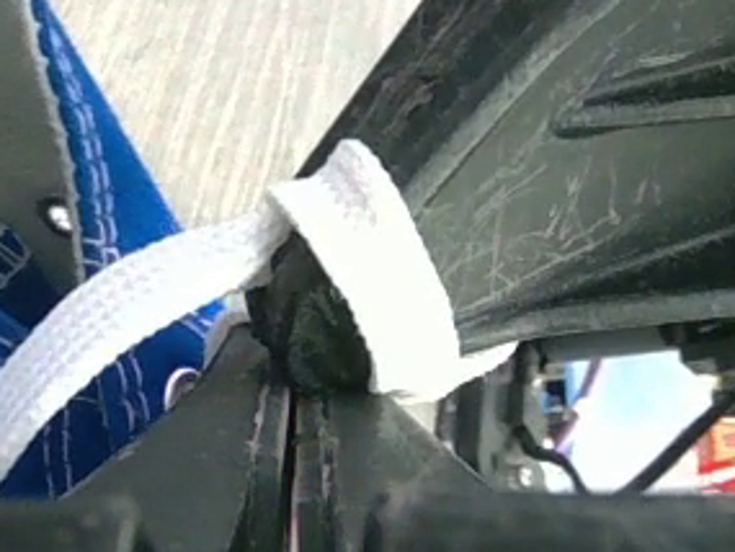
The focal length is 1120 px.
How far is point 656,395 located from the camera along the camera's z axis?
1.989 feet

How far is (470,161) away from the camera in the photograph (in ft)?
0.34

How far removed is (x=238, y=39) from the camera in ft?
0.98

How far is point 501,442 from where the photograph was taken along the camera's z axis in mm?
422

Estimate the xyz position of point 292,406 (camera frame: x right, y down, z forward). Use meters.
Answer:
(-0.007, 0.012, 0.104)

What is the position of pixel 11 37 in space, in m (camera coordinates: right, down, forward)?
(-0.037, -0.025, 0.113)

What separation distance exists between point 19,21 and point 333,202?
0.04 m

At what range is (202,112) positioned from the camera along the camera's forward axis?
0.27 meters

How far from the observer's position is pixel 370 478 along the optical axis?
8.6cm

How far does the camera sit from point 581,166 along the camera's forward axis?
11.1 cm

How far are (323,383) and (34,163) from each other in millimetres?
42

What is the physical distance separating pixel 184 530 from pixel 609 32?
0.199 ft

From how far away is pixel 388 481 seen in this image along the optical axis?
0.282 feet

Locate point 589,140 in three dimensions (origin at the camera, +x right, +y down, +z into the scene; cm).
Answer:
(2.2, -1.3, 11.0)

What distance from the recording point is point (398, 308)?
4.06 inches

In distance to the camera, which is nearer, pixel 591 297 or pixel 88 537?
pixel 88 537

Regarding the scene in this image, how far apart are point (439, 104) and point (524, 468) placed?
13.61 inches

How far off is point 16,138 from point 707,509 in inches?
3.96

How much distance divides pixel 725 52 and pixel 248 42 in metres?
0.21

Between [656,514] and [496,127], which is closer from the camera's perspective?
[656,514]
